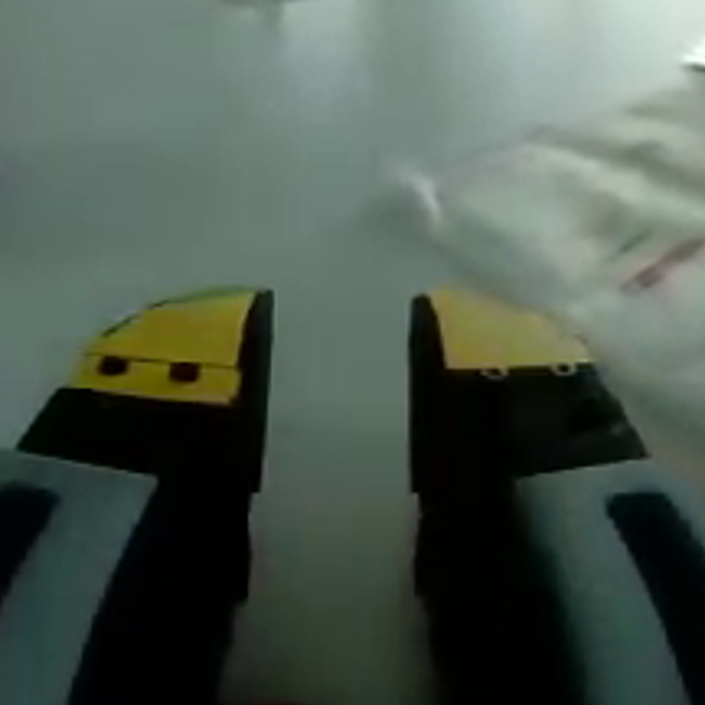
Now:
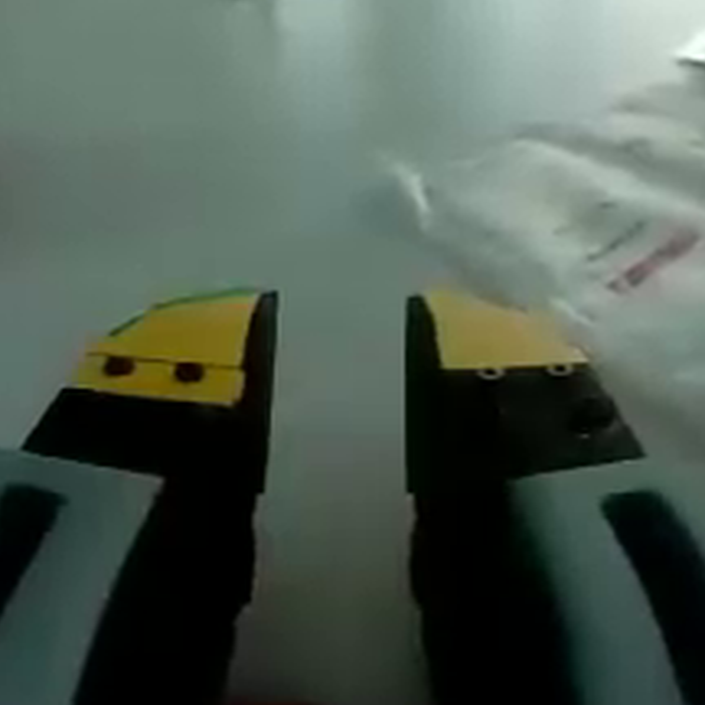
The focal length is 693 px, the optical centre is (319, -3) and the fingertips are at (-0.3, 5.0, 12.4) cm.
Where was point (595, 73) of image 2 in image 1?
[602, 77]
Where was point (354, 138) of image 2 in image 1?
[362, 142]
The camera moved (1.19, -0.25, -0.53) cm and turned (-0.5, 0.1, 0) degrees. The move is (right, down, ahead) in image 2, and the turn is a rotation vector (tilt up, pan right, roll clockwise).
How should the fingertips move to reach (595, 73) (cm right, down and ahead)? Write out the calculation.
In image 1: (602, 77)
Lens distortion: too large to triangulate
Depth by eye ≈ 31.9 cm
Right of the camera ≈ 13.5 cm
Down from the camera ≈ 3.7 cm
From the fingertips = (right, down, depth) - fingertips = (13.5, 3.7, 31.9) - (-0.3, 5.0, 12.4) = (13.8, -1.3, 19.5) cm
Would the fingertips close on that exact spot? no
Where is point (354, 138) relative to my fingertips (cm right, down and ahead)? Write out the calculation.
In image 1: (362, 142)
Lens distortion: small
Corrected for the turn = (362, 142) rotated by (0.5, -0.1, 0) degrees = (361, 136)
Parallax in x = 361 - 354 = 7 px, too small to triangulate
Depth by eye ≈ 26.7 cm
Right of the camera = (x - centre x) * depth / focal length = (354 - 319) * 26.7 / 693 = 1.3 cm
Down from the camera = (y - centre y) * depth / focal length = (138 - (-3)) * 26.7 / 693 = 5.4 cm
From the fingertips = (right, down, depth) - fingertips = (1.3, 5.4, 26.7) - (-0.3, 5.0, 12.4) = (1.6, 0.4, 14.3) cm
Would the fingertips close on that exact spot? no
